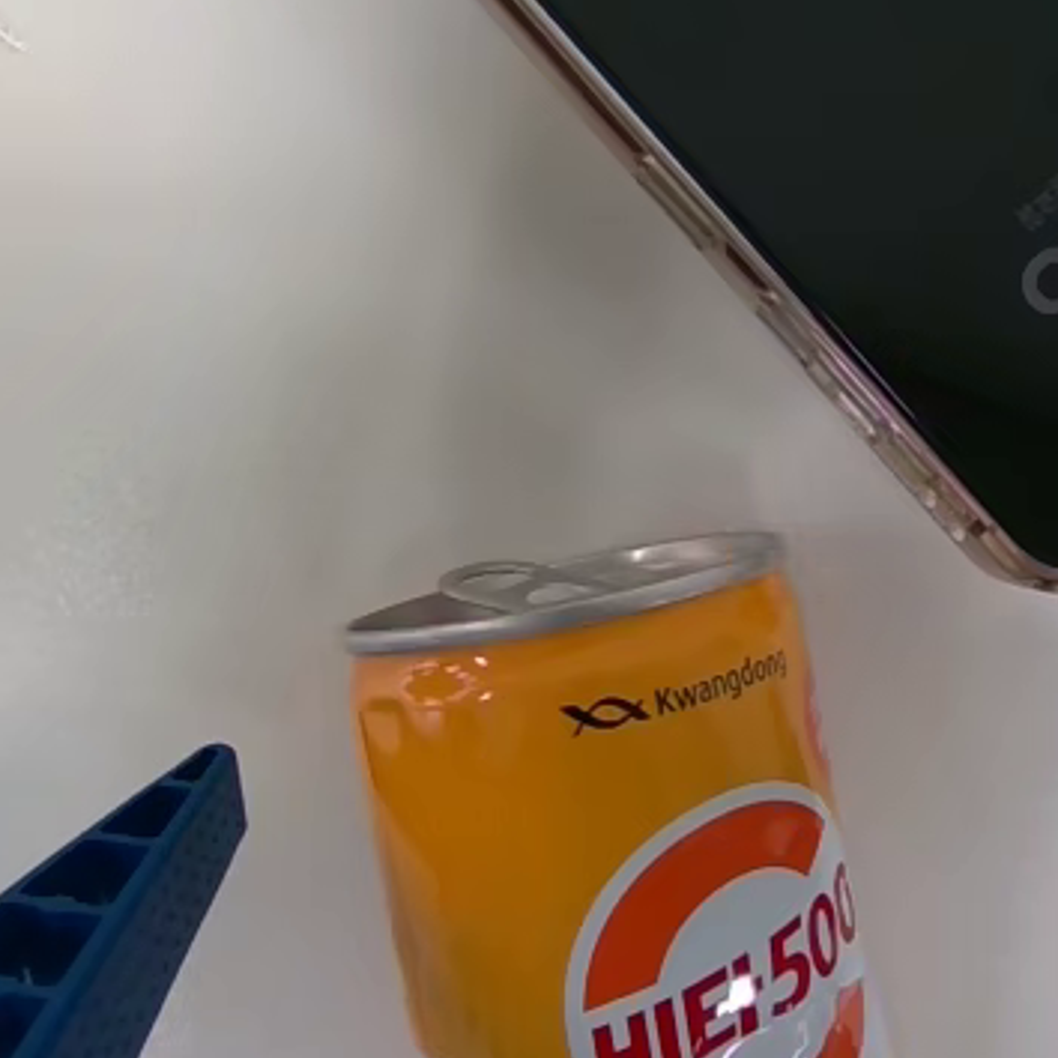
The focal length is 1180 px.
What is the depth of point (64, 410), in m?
0.155
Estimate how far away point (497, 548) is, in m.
0.163
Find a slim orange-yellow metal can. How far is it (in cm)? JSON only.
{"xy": [617, 874], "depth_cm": 11.1}
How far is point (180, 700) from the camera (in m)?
0.156
